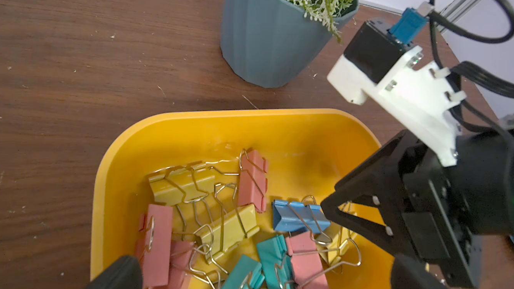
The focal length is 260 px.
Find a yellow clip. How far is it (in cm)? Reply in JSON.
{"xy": [183, 184], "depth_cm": 22.0}
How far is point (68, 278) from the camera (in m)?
0.18
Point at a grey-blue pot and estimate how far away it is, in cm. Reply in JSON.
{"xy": [273, 41], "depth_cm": 25.4}
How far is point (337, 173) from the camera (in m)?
0.30
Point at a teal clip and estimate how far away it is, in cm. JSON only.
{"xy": [273, 249], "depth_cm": 22.2}
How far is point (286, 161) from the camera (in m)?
0.29
